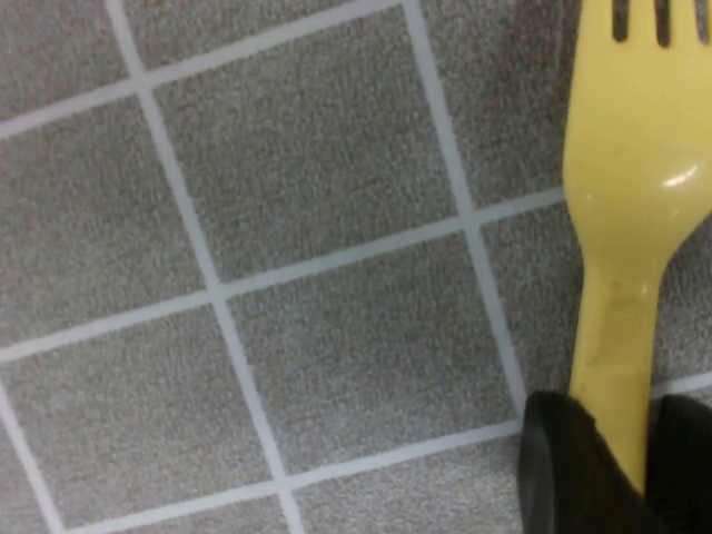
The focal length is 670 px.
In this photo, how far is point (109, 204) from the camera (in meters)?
0.132

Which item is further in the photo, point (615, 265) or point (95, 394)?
point (95, 394)

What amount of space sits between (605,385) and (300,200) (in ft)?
0.210

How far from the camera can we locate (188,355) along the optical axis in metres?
0.136

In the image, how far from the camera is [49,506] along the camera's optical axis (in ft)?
0.475

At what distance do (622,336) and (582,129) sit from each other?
3.6 cm

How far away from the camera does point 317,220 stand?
0.129 meters

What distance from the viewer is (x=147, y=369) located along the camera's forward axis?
13.7 centimetres

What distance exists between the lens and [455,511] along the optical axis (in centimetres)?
13.6

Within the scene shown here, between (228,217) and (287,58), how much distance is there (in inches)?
1.25

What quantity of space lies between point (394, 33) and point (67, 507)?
118 millimetres

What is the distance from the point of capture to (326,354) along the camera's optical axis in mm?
133

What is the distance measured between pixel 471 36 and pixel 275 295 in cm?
6.0

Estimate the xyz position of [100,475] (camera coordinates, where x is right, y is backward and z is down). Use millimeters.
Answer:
(-53, -142, 42)

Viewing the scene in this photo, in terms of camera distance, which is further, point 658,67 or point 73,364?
point 73,364

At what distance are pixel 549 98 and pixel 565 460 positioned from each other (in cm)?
6.5

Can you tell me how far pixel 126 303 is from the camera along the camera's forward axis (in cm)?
13.5

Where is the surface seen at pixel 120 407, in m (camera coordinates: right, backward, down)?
(-0.048, -0.139, 0.027)

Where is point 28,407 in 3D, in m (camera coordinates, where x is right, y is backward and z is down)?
(-0.068, -0.141, 0.027)

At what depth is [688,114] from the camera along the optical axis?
0.107 metres

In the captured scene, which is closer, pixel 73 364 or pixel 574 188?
pixel 574 188
